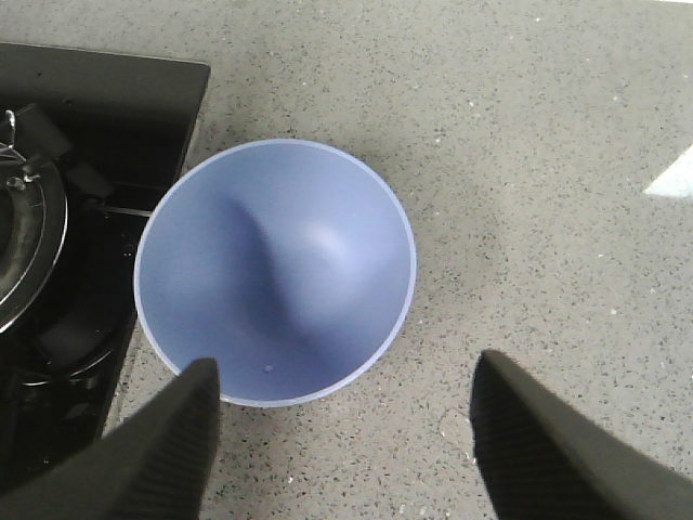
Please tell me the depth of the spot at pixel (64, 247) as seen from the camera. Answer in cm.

36.6 centimeters

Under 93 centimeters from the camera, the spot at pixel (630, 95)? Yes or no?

yes

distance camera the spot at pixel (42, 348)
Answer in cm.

34.3 centimeters

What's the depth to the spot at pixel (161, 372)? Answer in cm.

33.9 centimeters

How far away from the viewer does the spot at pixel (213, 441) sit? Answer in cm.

10.7 centimeters

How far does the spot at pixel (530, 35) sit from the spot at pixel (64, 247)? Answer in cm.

38.3 centimeters

